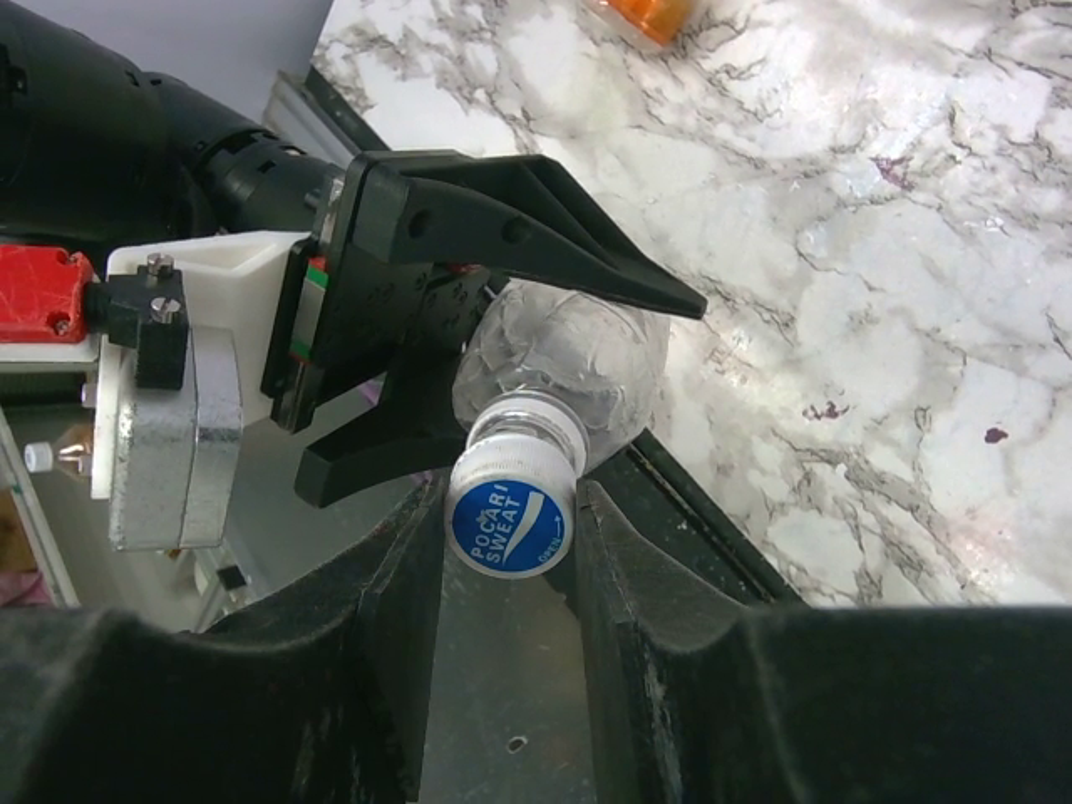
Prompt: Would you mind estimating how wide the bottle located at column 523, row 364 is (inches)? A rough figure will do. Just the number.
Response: 2

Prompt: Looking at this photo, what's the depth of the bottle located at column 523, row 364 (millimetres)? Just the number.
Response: 195

